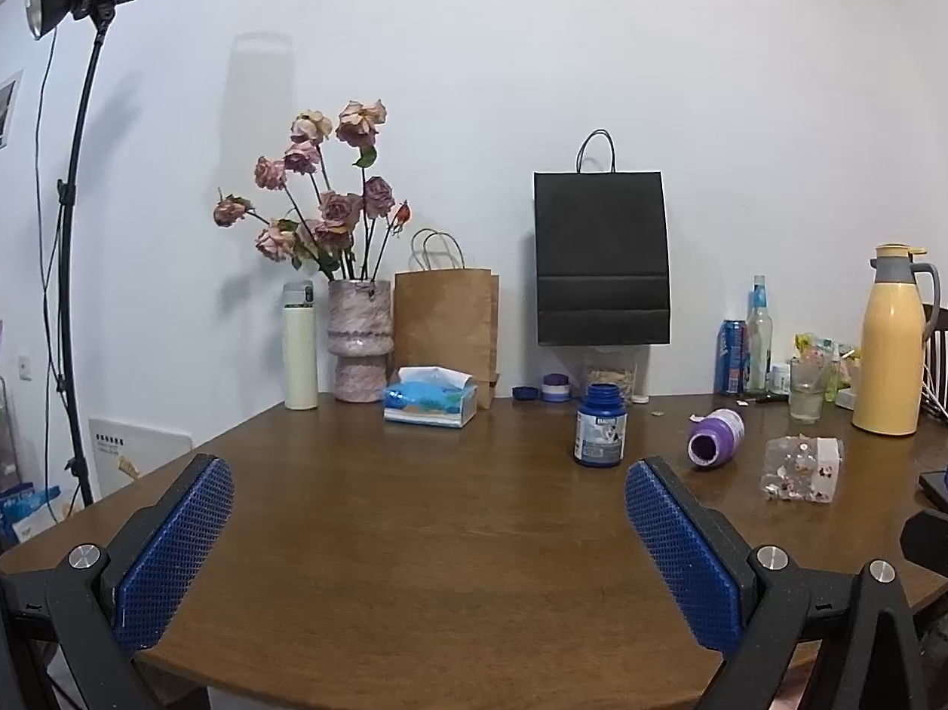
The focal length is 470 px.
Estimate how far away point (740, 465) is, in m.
0.480
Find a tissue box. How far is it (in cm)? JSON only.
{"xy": [424, 396], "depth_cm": 74.1}
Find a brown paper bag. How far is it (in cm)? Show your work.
Pixel: (445, 310)
Endpoints: (393, 337), (496, 338)
Size in pixels = √((496 − 393)² + (338 − 337)²) = 103 px
Actual size ≈ 20.9 cm
Depth = focal length × actual size / size in pixels = 470 × 20.9 / 103 = 95.4 cm
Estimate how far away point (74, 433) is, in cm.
74.1
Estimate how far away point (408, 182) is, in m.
0.966
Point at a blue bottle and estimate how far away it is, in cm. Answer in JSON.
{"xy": [600, 416], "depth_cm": 52.8}
